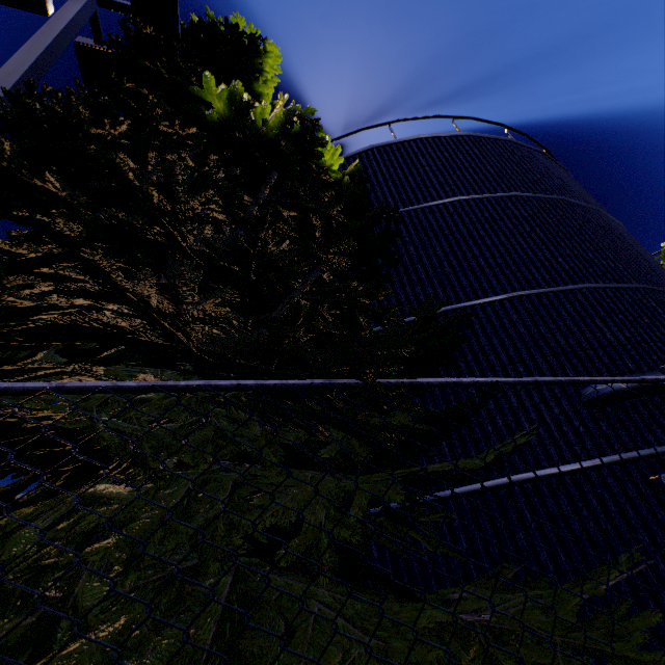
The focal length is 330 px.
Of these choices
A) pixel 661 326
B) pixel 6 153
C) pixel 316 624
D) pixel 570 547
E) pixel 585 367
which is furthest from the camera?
pixel 661 326

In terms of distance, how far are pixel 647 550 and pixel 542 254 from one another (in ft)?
17.5

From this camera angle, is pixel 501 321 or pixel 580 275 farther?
pixel 580 275

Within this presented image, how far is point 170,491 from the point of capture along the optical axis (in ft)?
7.36

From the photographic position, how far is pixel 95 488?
96.3 inches

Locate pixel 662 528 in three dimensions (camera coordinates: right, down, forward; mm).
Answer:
(4240, 2517, 4273)

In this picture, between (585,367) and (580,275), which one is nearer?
(585,367)

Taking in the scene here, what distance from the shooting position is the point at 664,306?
22.3 feet

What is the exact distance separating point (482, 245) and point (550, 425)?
3947 mm

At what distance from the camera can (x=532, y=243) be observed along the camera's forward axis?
24.0 feet

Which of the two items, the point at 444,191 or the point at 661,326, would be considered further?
the point at 444,191

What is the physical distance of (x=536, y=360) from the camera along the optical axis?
5.70m

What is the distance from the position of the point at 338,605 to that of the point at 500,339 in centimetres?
517

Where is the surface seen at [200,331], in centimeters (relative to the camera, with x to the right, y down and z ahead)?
(-48, 0, 121)

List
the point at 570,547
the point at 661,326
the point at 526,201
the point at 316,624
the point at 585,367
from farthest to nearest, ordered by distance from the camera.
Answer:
the point at 526,201 → the point at 661,326 → the point at 585,367 → the point at 570,547 → the point at 316,624

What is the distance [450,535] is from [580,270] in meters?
5.86

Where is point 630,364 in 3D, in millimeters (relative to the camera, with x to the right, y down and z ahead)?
(5050, 538, 5641)

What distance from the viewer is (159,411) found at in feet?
7.51

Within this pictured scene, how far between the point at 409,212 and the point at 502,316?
348cm

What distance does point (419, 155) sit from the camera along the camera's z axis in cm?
934

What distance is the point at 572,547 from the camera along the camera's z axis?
4285mm

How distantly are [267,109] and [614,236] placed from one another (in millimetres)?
9424

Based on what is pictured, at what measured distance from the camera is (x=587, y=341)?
588 centimetres
